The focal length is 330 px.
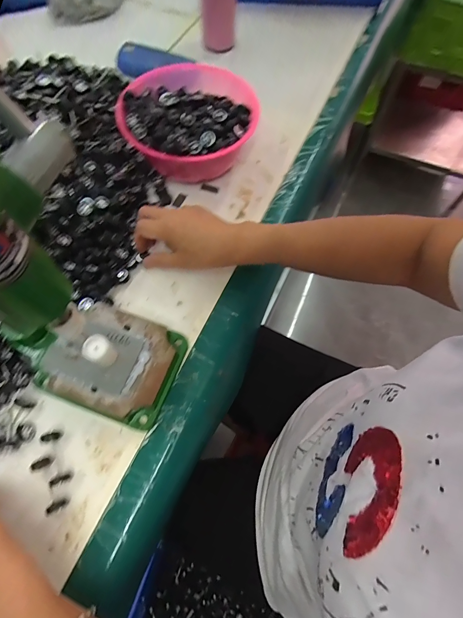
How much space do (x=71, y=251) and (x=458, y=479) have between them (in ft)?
1.464

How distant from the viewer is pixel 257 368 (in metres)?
0.610

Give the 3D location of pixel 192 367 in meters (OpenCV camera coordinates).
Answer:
(-0.046, 0.070, 0.384)

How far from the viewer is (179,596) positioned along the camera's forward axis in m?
0.800

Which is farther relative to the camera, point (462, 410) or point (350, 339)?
point (350, 339)

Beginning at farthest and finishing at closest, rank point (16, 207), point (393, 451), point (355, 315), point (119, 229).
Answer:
point (355, 315)
point (119, 229)
point (393, 451)
point (16, 207)

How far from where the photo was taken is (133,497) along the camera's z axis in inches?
12.93

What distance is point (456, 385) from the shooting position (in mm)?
234

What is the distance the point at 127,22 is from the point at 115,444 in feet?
2.652

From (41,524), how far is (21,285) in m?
0.270

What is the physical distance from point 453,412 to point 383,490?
0.239ft

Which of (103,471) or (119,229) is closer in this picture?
(103,471)

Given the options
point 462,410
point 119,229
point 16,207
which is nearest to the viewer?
point 16,207

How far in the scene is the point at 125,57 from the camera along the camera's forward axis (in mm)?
616

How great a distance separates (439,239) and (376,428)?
209 millimetres

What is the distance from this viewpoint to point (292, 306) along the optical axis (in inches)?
50.52

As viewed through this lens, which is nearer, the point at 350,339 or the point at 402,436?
the point at 402,436

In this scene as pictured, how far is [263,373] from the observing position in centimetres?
61.3

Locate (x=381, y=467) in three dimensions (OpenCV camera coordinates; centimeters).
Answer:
(11.0, 11.7, 23.9)

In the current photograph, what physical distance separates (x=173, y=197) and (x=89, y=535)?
438 millimetres

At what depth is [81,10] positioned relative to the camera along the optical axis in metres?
0.695

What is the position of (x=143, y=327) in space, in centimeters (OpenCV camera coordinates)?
(-10.1, 2.1, 37.1)

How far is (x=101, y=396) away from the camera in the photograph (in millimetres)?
337
